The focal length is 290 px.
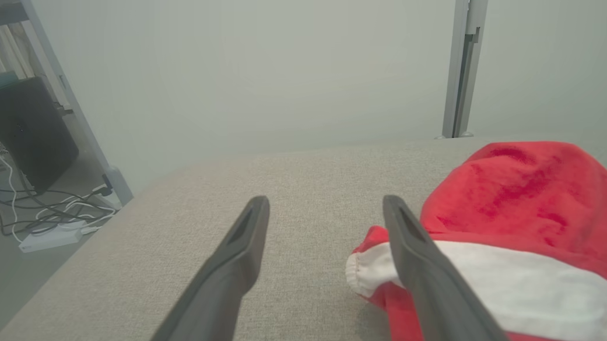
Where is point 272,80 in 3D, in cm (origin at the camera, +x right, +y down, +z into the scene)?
(-7.2, -21.6, 71.0)

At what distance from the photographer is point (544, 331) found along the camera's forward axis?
100mm

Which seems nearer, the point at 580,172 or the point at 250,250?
the point at 250,250

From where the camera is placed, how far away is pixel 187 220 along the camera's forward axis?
13.35 inches

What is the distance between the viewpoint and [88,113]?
774mm

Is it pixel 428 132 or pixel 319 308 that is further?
pixel 428 132

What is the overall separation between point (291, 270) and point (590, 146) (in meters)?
0.435

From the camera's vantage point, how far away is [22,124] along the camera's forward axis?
133.5 cm

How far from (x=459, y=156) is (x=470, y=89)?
426 mm

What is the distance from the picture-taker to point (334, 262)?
0.787 ft

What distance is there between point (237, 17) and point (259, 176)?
1.428ft

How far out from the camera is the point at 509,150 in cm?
18.6

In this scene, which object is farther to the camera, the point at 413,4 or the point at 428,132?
the point at 428,132

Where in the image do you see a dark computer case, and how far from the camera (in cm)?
(28, 130), 136.7 cm

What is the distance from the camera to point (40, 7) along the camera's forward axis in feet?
2.179

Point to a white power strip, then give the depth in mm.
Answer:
(51,240), 1019 mm

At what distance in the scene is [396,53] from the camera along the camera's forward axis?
663 millimetres

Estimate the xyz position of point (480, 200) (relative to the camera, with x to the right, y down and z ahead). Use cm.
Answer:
(11.0, 1.8, 16.6)

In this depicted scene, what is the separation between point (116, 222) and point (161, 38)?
0.485m
